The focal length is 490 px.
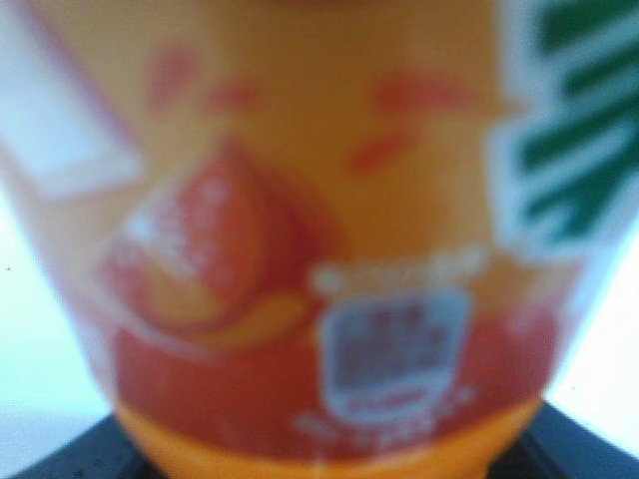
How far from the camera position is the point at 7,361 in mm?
167
